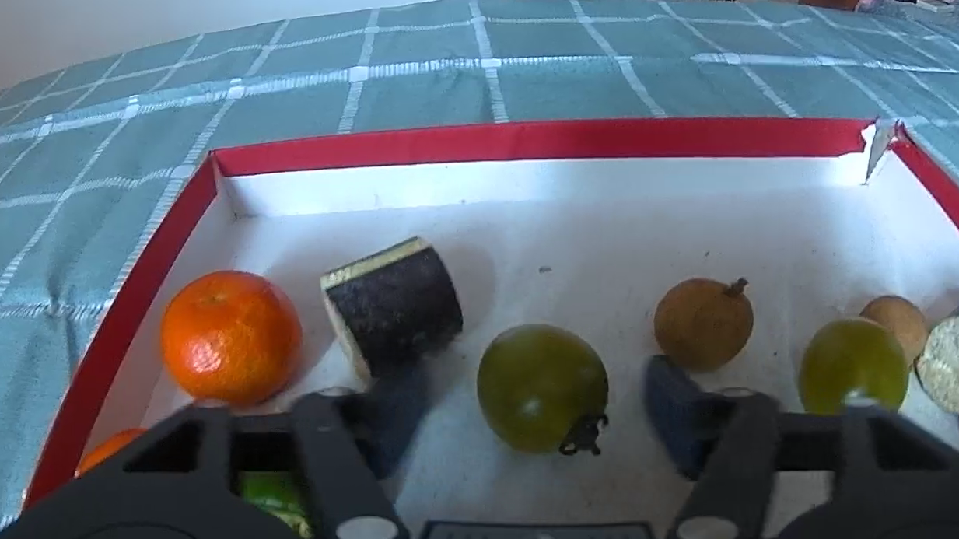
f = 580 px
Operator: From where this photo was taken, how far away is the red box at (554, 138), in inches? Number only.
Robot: 9.4
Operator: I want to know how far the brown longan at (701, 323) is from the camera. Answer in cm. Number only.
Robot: 16.4
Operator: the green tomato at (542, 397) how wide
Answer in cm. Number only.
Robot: 3.2
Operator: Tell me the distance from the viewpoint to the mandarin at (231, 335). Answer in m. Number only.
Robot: 0.145
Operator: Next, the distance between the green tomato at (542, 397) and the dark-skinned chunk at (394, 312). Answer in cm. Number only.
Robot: 4.6
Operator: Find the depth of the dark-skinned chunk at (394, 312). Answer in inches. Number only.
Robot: 5.9
